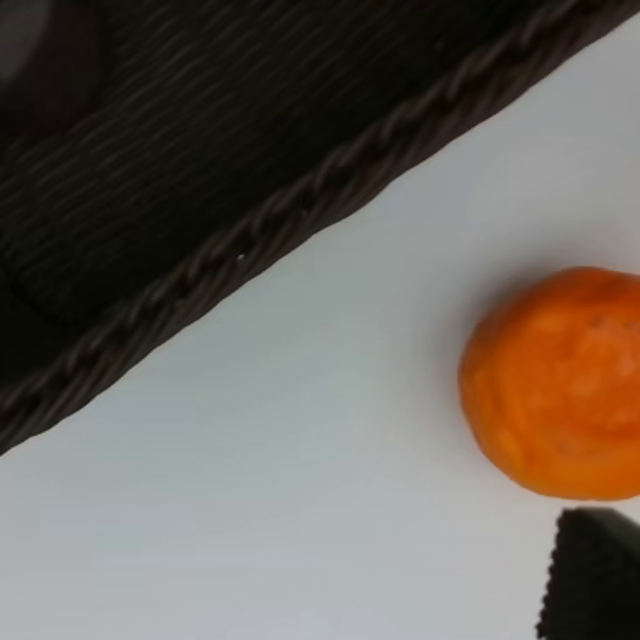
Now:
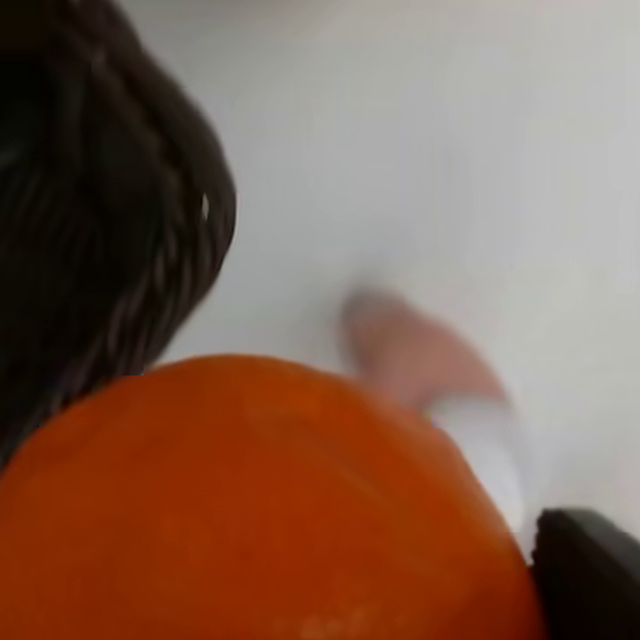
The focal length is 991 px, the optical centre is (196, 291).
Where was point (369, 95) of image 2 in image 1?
out of view
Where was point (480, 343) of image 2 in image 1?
out of view
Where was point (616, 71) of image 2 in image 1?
out of view
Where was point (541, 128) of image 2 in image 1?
out of view
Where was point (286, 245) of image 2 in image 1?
out of view
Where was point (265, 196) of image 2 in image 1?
out of view
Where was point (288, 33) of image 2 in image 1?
out of view
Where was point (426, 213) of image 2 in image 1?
out of view
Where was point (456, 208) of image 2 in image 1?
out of view
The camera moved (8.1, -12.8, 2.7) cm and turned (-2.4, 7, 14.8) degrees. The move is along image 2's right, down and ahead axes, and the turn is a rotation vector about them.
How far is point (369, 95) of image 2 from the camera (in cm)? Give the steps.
Match in image 1: out of view, so can't triangulate
Depth ≈ 31.4 cm
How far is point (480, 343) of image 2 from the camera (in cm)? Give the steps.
Match in image 1: out of view, so can't triangulate
Depth ≈ 32.0 cm
